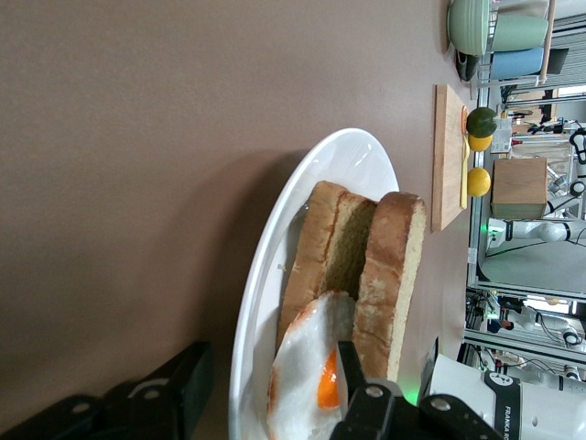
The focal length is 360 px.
**How far does the hand have to reach forward to get level with the plate @ (351, 159), in inches? Roughly is fine.**
2 inches

**The white egg slice @ (304, 412) - up or down from the tool axis in the wrist image?**
down

**The white egg slice @ (304, 412) — left of the gripper or not? Reply YES or NO.**
NO

**In the wrist cam, what up/down offset separates the end effector's pointing axis from the plate @ (351, 159), in inches? Roughly is fine.**
up by 4 inches

